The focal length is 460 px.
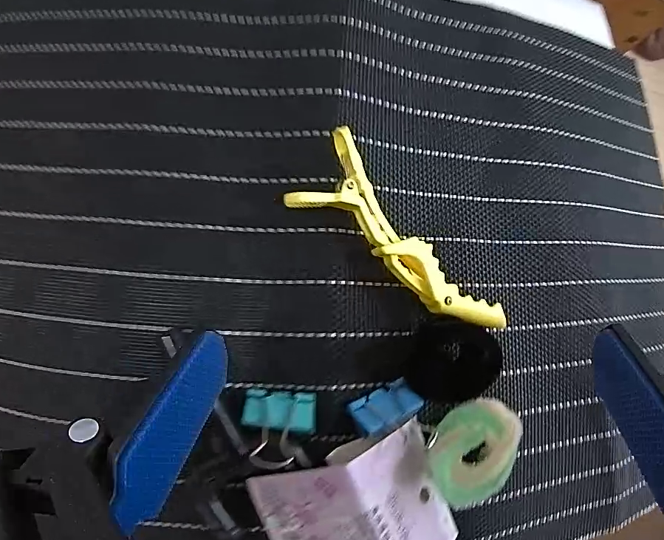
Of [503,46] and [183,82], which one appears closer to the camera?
[183,82]

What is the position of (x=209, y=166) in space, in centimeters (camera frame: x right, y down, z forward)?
(-5.0, -4.0, 17.6)

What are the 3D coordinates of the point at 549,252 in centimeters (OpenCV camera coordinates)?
(10.4, -0.7, 20.1)

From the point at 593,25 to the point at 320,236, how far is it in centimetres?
24.0

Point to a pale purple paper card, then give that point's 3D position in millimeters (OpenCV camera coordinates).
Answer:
(351,521), at (4, 91, 146)

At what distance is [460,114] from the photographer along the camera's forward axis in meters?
0.202

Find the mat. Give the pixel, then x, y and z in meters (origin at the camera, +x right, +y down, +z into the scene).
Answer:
(108, 189), at (-0.092, -0.029, 0.167)

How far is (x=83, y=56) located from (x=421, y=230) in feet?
0.574

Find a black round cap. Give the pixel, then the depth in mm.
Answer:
(453, 361), 164 mm

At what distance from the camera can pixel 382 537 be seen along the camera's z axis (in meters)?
0.145

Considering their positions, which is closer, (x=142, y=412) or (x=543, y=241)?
(x=142, y=412)

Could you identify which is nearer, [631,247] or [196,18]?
[196,18]

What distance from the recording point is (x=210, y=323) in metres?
0.169

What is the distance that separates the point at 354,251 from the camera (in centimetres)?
18.1

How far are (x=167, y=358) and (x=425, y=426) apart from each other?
105 millimetres

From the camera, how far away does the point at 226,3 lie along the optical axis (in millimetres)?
186

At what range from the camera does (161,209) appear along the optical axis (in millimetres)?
170

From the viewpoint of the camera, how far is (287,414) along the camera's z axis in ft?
0.532

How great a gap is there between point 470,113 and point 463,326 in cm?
10.6

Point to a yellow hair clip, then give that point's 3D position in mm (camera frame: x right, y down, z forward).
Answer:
(419,258), at (33, -4, 170)

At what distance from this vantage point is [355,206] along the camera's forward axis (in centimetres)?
16.8
